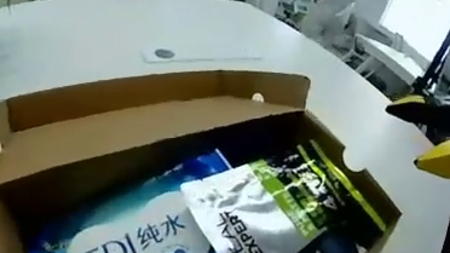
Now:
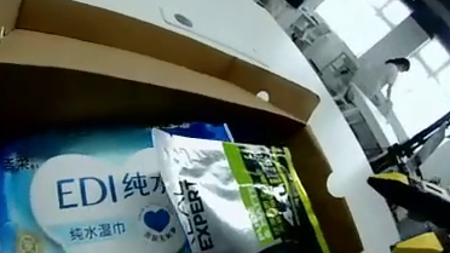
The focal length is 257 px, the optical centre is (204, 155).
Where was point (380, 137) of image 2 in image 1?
[404, 75]
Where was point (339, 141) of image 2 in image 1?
[360, 100]
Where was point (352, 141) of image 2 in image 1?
[373, 95]
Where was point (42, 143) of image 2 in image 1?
[65, 225]
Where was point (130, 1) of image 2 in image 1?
[108, 59]
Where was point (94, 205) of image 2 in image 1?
out of view
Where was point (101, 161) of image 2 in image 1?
[115, 225]
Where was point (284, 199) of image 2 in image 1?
moved
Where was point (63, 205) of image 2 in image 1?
out of view
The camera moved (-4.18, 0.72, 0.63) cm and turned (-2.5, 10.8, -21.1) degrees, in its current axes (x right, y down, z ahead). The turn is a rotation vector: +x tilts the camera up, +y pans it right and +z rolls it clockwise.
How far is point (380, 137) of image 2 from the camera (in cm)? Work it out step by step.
Same point in image 1: (404, 75)
Lens distortion: too large to triangulate
Depth by eye ≈ 179.7 cm
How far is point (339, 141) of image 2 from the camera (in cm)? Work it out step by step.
Same point in image 1: (360, 100)
Lens distortion: too large to triangulate
Depth by eye ≈ 63.3 cm
